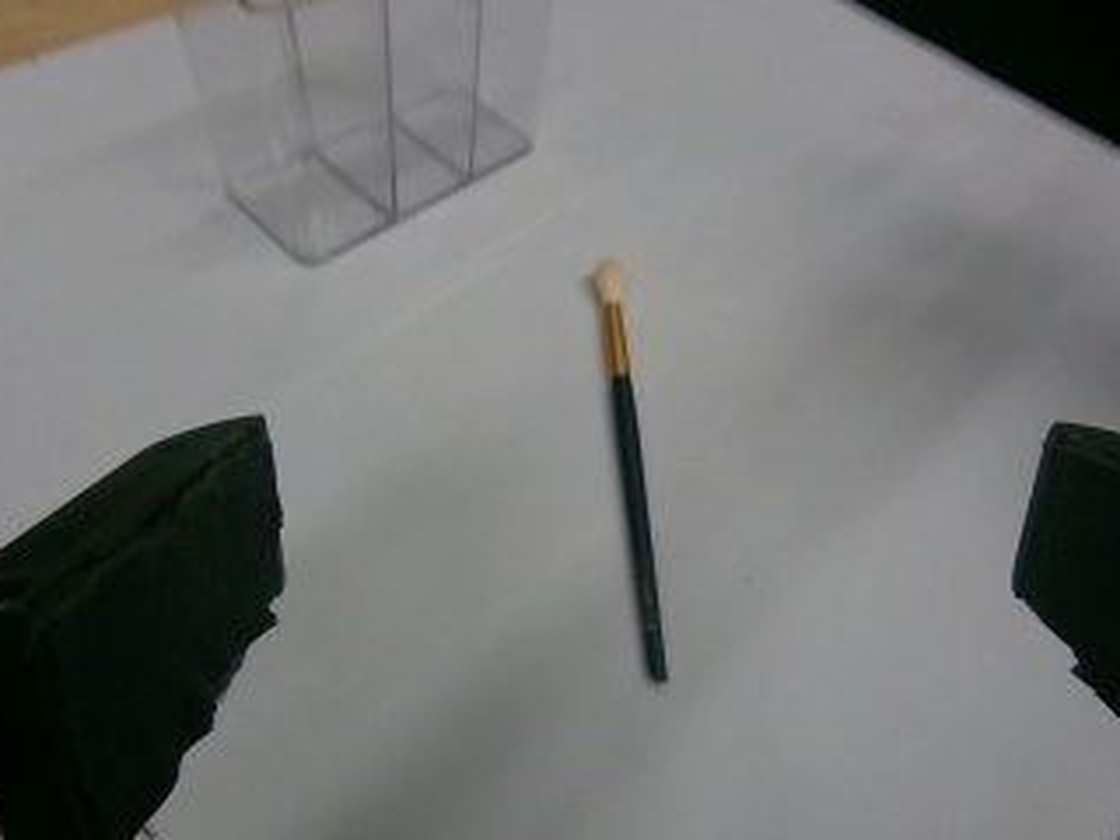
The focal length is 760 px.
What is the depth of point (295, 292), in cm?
28.6
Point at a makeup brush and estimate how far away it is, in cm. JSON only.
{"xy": [610, 278], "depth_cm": 30.4}
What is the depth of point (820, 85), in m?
0.42
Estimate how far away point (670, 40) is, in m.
0.42
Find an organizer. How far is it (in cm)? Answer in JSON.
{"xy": [369, 96], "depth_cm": 25.9}
